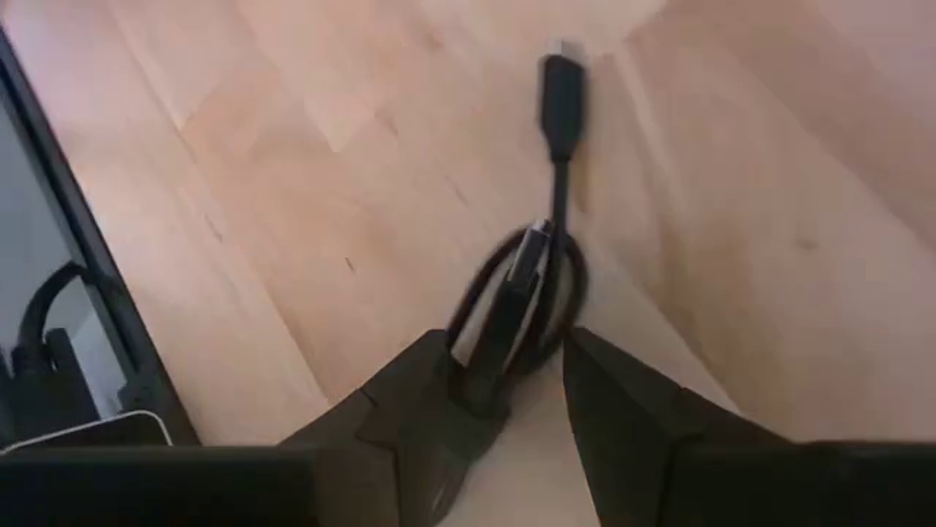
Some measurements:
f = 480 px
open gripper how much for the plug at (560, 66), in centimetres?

Around 1.1 cm, I'd say.

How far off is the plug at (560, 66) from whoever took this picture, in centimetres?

About 11.5 cm.

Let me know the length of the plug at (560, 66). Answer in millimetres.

close to 31 mm

